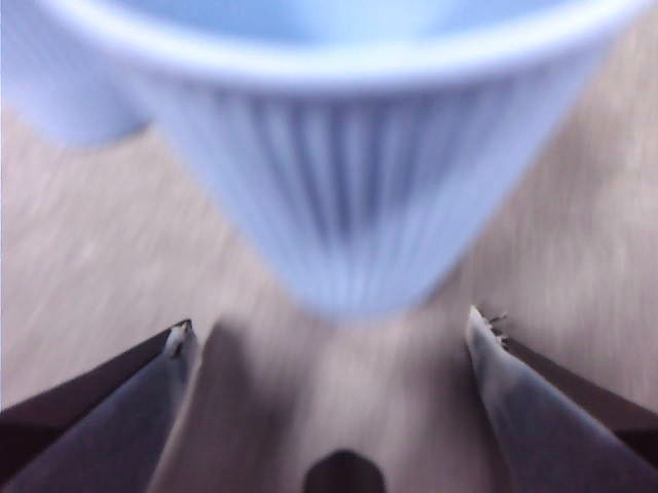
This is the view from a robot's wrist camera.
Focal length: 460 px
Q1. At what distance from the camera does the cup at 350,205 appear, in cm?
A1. 7.0 centimeters

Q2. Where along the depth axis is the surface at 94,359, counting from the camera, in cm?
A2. 13.8 centimeters

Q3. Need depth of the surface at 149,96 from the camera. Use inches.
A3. 2.4 inches

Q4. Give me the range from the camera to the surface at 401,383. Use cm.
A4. 12.9 centimeters

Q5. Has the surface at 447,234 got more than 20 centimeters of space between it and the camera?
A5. no

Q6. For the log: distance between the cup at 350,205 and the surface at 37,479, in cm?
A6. 6.3 centimeters

